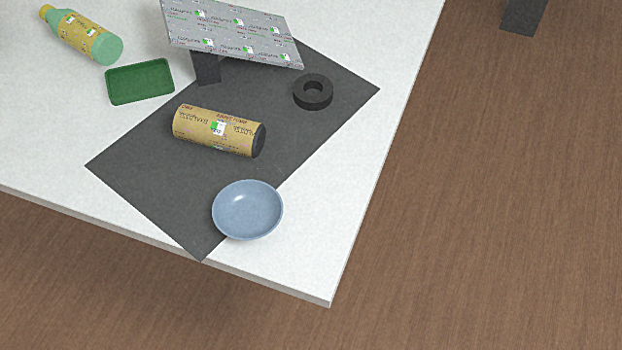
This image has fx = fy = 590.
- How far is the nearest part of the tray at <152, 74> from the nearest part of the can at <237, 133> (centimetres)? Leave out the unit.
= 6.8
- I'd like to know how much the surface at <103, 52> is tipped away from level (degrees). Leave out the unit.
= 89
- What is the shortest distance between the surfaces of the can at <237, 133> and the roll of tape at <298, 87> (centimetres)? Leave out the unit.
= 8.4
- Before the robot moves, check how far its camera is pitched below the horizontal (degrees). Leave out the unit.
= 55
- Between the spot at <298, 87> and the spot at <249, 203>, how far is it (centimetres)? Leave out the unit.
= 22.1
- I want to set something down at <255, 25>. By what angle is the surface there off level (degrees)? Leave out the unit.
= 28
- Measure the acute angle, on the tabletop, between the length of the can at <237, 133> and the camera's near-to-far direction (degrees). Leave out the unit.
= 74
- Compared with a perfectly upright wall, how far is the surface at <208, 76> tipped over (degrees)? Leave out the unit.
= 0
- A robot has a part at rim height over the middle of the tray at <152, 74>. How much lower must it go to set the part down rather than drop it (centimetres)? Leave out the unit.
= 1.0
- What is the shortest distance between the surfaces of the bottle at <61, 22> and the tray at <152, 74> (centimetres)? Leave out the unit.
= 1.6
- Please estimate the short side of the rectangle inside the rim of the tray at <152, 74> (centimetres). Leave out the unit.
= 6.4
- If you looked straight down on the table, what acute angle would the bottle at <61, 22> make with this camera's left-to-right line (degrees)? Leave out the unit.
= 36
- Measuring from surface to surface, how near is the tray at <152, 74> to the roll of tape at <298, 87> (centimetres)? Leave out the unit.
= 19.4
